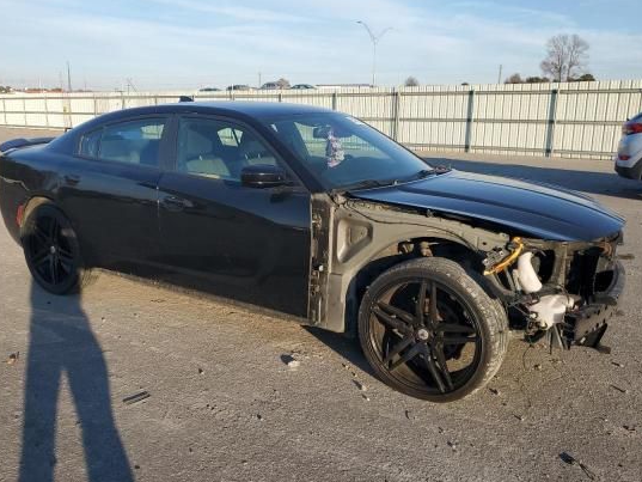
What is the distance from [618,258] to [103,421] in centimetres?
329

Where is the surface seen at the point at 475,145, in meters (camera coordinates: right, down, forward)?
(5.38, -3.33, 21.36)

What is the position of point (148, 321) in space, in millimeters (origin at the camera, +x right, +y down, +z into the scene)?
(-1330, 619, 4658)

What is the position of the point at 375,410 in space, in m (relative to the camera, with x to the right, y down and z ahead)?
(0.30, 0.94, 3.34)

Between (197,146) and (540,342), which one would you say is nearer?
(540,342)

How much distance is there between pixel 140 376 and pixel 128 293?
1718mm

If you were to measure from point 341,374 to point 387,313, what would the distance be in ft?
1.79

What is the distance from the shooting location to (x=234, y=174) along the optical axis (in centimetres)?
406

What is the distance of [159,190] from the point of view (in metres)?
4.30

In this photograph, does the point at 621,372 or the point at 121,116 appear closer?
the point at 621,372

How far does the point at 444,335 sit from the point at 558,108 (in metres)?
18.5

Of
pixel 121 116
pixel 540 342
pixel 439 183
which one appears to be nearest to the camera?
pixel 540 342

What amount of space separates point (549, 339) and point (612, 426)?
1.78 ft

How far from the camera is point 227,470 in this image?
2771 mm

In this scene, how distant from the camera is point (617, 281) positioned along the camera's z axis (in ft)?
11.8

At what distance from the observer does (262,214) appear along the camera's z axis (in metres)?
3.82

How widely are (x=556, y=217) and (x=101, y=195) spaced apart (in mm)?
3270

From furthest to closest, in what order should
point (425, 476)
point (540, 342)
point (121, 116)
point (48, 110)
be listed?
1. point (48, 110)
2. point (121, 116)
3. point (540, 342)
4. point (425, 476)

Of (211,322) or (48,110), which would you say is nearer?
(211,322)

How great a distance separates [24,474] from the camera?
2715mm

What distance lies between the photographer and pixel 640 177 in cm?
1021

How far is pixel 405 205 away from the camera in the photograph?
3.47 metres

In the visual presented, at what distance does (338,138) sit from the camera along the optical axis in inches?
173
